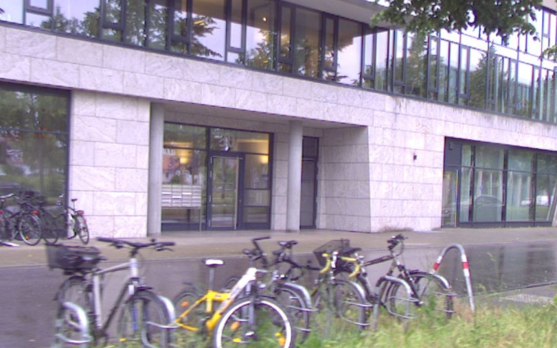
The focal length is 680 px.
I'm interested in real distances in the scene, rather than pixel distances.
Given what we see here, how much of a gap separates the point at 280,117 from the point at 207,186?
3.22 metres

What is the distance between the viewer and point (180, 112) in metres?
21.2

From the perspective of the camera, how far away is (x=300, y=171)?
26.5 m

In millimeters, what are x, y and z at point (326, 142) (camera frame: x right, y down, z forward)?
(1769, -1118, 25223)

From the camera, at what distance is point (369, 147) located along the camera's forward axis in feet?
77.9

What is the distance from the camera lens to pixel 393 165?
24544 mm

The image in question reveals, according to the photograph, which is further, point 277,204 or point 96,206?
point 277,204

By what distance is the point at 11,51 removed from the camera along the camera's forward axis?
1566cm

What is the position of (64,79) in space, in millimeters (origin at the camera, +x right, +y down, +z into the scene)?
(-5149, -2191, 16464)

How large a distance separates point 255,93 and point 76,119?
5.60m

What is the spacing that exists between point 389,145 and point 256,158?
4.93m

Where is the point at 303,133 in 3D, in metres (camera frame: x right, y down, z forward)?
(0.88, -1.40, 24.64)

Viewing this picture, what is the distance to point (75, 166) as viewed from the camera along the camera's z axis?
668 inches

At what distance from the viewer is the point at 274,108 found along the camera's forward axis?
68.5 feet

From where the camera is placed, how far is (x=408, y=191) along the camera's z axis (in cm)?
2513

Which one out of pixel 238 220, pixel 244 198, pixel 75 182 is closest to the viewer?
pixel 75 182

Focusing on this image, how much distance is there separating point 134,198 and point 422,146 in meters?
12.0

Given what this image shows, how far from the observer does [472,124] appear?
2776cm

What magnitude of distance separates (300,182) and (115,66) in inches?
305

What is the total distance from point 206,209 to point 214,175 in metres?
4.98

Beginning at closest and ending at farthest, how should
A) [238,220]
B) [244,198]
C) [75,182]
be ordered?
[75,182]
[238,220]
[244,198]

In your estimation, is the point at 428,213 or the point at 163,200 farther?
the point at 428,213
